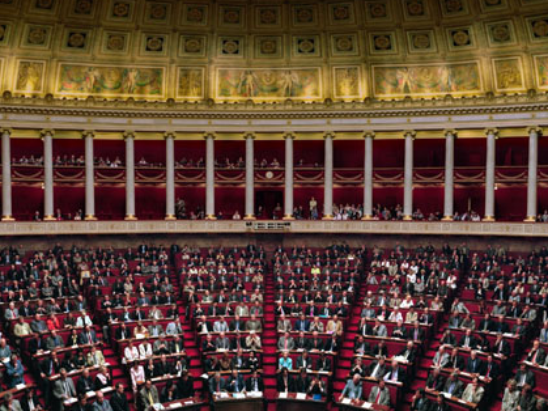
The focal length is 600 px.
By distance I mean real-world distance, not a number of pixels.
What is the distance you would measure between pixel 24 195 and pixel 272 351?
18.3 metres

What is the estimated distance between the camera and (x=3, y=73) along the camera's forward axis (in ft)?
90.9

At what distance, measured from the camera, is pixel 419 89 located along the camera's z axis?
29.6 meters

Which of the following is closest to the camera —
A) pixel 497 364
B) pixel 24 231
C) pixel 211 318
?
pixel 497 364

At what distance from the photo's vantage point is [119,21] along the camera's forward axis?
2837 centimetres

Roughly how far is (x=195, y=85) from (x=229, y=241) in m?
7.97

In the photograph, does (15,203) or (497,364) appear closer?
(497,364)

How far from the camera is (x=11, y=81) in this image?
91.4ft

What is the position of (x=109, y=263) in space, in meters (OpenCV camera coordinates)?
(-6.49, 2.30, 23.65)

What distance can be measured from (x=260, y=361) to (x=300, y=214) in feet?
48.9

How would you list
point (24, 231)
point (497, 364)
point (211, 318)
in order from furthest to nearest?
1. point (24, 231)
2. point (211, 318)
3. point (497, 364)

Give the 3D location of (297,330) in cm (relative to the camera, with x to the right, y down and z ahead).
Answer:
(73, 390, 1870)

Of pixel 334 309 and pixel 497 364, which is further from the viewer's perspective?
pixel 334 309

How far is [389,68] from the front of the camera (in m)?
29.7

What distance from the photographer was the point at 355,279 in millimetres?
22370

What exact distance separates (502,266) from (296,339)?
876 cm

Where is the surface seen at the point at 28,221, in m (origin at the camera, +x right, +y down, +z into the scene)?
(-11.23, 0.76, 27.44)

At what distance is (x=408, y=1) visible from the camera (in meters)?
27.9

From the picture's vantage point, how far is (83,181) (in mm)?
29905

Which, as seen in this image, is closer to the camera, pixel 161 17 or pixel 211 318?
pixel 211 318

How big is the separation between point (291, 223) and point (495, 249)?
9465mm

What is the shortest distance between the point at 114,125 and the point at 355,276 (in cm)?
1429

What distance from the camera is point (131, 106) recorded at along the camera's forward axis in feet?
95.9
